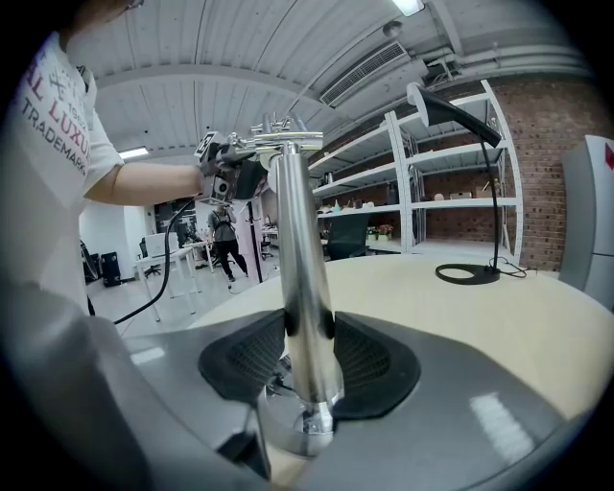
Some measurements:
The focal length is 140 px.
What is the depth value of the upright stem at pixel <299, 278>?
Close to 98 mm.
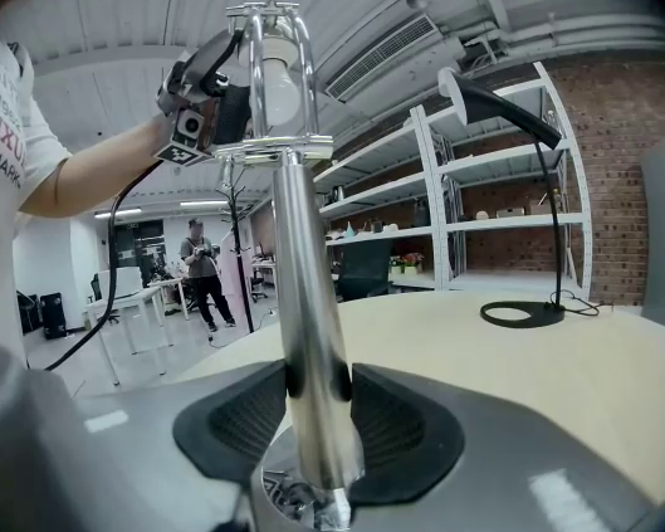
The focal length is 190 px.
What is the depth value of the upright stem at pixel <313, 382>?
Close to 80 mm.
